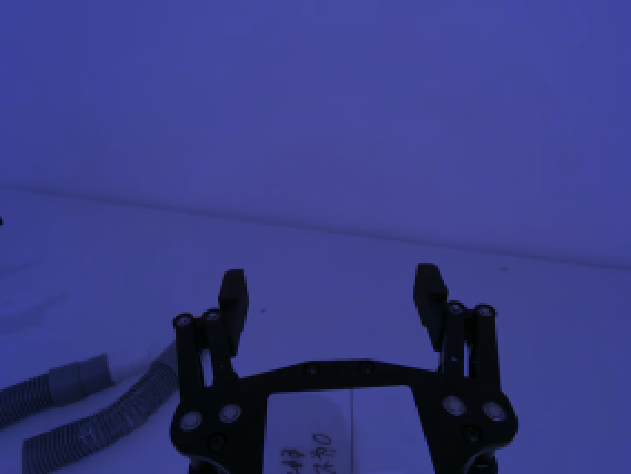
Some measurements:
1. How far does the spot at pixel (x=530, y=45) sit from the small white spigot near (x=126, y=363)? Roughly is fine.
436 mm
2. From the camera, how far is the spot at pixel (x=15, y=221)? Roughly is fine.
463 mm
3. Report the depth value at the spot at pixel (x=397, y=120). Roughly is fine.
415 mm
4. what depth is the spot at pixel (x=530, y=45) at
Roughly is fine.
351 mm
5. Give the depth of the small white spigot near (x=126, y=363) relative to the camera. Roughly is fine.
283 mm
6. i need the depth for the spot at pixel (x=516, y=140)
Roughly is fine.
405 mm
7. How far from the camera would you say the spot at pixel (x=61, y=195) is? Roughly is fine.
528 mm
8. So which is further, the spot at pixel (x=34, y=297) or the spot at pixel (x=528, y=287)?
the spot at pixel (x=528, y=287)
